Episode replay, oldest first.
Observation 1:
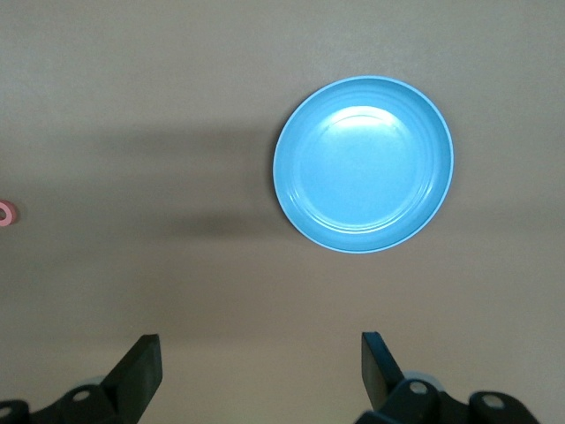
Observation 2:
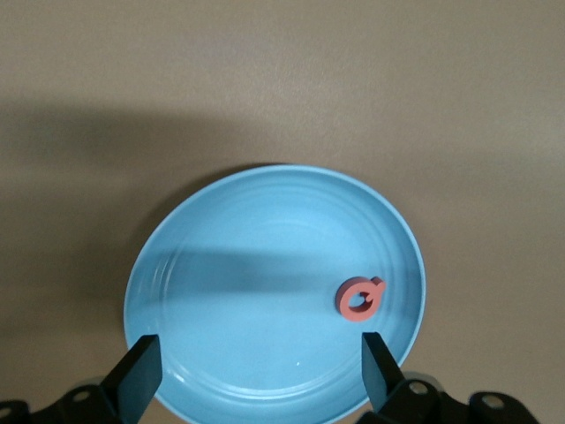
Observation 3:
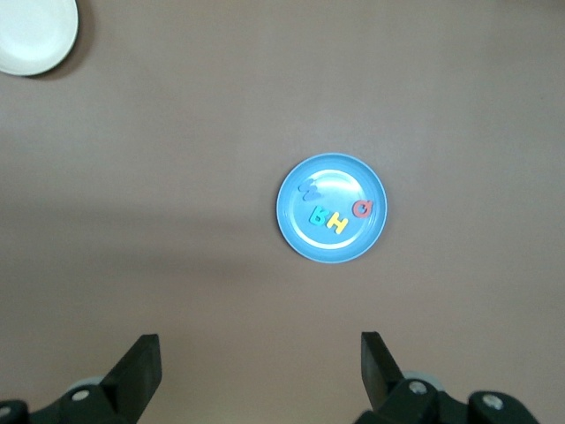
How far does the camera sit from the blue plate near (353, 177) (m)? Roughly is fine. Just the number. 0.62
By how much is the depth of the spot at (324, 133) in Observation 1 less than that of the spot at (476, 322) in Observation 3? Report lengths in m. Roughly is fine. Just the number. 0.28
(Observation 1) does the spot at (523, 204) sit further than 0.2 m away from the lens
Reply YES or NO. YES
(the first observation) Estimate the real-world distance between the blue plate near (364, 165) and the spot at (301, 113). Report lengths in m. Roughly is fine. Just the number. 0.10
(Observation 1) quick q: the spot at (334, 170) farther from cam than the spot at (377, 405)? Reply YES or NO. YES
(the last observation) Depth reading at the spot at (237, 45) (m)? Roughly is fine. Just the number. 0.60
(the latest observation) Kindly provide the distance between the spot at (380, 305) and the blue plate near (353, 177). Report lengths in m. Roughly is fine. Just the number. 0.25
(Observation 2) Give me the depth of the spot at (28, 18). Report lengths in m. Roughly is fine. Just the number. 0.18
